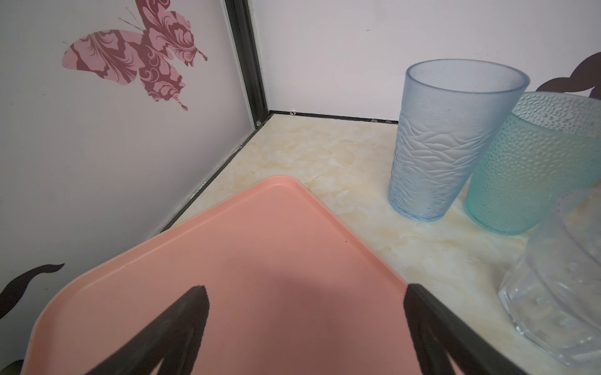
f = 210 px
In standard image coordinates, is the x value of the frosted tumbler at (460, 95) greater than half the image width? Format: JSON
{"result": "yes"}
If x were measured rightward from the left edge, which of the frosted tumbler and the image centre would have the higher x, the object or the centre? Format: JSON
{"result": "the object"}
